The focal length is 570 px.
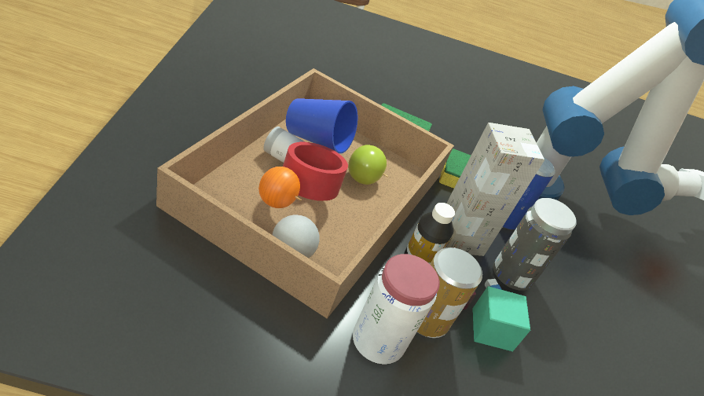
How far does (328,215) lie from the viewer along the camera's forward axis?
35.42 inches

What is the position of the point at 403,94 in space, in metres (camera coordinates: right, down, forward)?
(0.111, -0.222, 1.224)

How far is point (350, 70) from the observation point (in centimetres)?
124.1

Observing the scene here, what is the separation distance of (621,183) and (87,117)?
1.61m

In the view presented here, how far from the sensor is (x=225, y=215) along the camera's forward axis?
75.9cm

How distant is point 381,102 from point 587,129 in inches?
16.32

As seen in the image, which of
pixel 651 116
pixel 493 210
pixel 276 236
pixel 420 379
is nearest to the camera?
pixel 420 379

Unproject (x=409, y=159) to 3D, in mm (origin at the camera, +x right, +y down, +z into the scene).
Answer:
(107, -72, 1051)

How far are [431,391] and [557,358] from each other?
0.699ft

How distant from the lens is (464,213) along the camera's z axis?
861mm

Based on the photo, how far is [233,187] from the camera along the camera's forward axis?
89.2 cm

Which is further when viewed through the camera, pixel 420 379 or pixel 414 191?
pixel 414 191

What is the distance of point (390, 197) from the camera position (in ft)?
3.18

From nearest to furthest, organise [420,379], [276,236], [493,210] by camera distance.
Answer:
[420,379] → [276,236] → [493,210]

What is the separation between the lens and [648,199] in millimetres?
980

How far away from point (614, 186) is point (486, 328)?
0.39 meters

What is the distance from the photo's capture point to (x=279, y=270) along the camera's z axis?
2.499ft

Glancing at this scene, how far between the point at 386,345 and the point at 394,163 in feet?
1.38

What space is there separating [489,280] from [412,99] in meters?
0.49

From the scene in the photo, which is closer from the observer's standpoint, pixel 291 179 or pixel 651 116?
pixel 291 179

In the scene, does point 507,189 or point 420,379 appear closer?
point 420,379

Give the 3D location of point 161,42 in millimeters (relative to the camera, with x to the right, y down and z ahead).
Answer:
(-761, -623, 2274)

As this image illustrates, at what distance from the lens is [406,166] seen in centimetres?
104.1
